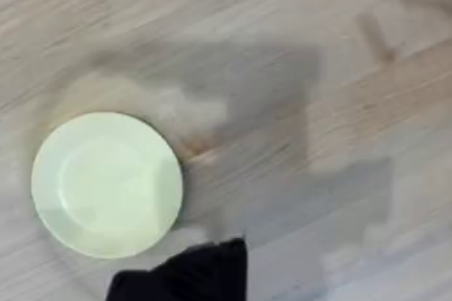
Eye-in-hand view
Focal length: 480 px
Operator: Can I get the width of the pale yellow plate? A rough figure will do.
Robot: Close to 5 in.
